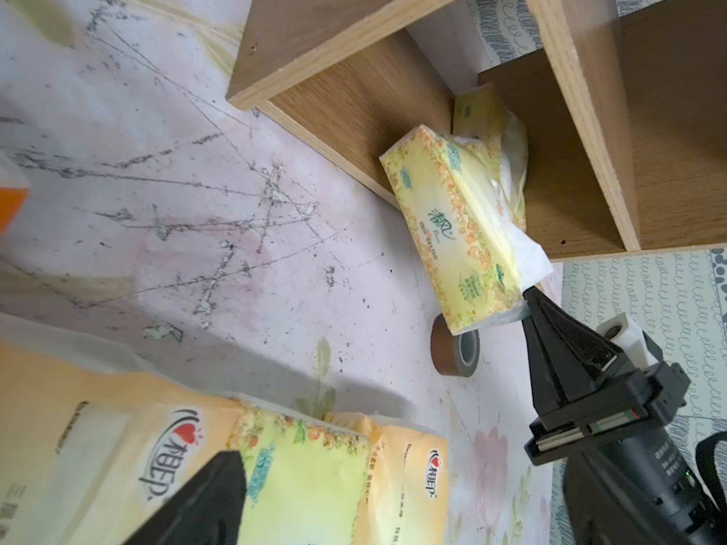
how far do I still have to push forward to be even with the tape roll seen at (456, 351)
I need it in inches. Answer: 8.7 inches more.
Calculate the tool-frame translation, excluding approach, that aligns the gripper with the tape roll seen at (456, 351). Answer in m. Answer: The gripper should go 0.048 meters to the right and 0.152 meters down.
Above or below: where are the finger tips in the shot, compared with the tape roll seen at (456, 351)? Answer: The finger tips appear below the tape roll seen at (456, 351) in the shot.
